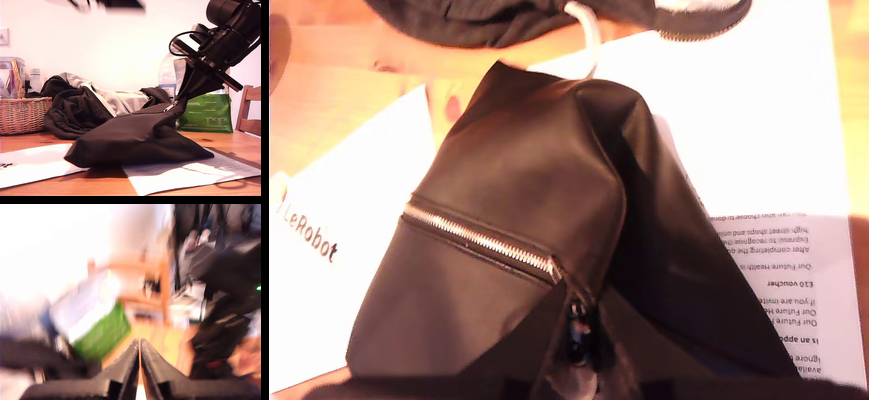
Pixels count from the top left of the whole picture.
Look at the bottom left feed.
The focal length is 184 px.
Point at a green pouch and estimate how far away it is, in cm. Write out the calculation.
Pixel: (104, 334)
Opposite edges: (82, 356), (126, 315)
Size in the image = sqrt((126 - 82)^2 + (356 - 315)^2) = 60 px
Real size ≈ 16.9 cm
Depth = focal length * real size / size in the image = 184 * 16.9 / 60 = 51.8 cm
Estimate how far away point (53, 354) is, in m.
0.396
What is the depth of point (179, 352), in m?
0.477
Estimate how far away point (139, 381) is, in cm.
44.1
